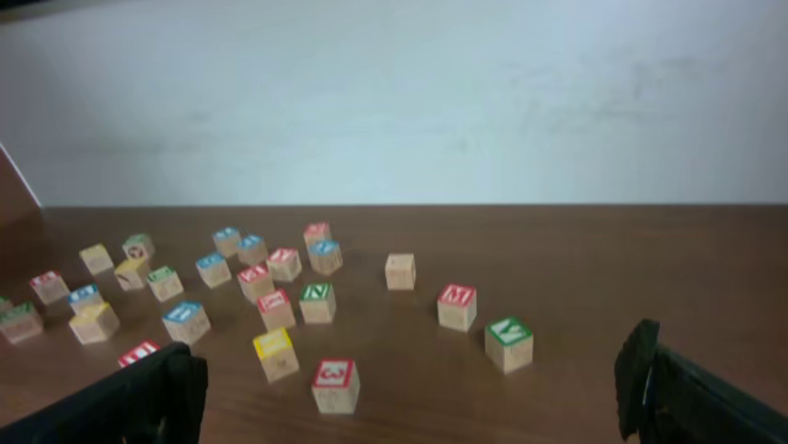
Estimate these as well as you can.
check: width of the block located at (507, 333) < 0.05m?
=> Yes.
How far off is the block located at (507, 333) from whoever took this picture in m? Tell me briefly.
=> Looks like 0.340m.
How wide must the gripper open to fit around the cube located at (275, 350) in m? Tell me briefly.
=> Close to 0.030m.
